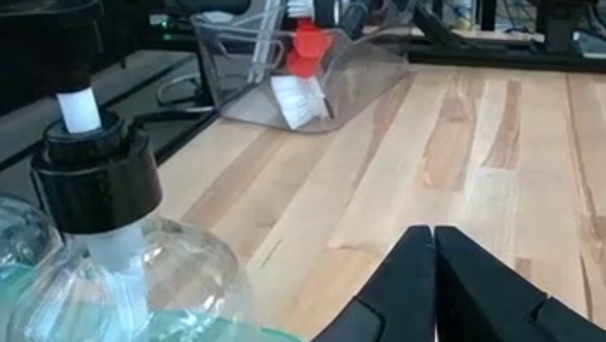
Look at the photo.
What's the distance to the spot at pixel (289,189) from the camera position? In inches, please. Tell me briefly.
The range from the camera to the spot at pixel (289,189) is 18.8 in.

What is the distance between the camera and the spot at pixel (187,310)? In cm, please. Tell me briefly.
From the viewpoint of this photo, the spot at pixel (187,310) is 22.9 cm away.

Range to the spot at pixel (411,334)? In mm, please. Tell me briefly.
The camera is separated from the spot at pixel (411,334) by 64 mm.

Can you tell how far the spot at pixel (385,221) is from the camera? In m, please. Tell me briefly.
Relative to the camera, the spot at pixel (385,221) sits at a depth of 0.418 m.

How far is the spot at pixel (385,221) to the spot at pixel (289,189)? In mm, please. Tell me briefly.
The distance from the spot at pixel (385,221) to the spot at pixel (289,189) is 96 mm.

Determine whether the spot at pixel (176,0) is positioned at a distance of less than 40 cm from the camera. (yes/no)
No

